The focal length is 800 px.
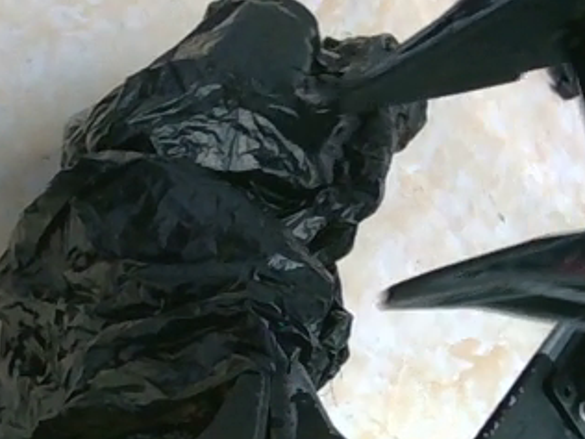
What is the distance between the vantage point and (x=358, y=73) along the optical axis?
0.801 ft

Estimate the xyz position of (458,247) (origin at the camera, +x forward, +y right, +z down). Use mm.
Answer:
(530, 109, 19)

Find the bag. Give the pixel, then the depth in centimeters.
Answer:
[189,225], 20.0 centimeters

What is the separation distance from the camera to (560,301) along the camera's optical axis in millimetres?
234

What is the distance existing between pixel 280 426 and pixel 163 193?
105 millimetres

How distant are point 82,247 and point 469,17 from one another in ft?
0.40

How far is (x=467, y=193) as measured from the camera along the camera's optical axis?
551mm

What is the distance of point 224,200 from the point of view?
0.20m

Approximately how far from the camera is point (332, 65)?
250 millimetres

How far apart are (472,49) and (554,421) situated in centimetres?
37.0

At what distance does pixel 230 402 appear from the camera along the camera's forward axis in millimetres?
119

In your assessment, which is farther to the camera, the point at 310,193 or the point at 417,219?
the point at 417,219

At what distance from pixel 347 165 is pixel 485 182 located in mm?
344

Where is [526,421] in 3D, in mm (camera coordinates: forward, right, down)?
(518, 153, 132)

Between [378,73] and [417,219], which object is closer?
[378,73]

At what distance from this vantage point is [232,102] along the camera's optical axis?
8.75 inches

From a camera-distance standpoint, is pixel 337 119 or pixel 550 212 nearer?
pixel 337 119

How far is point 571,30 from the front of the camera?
0.24 m
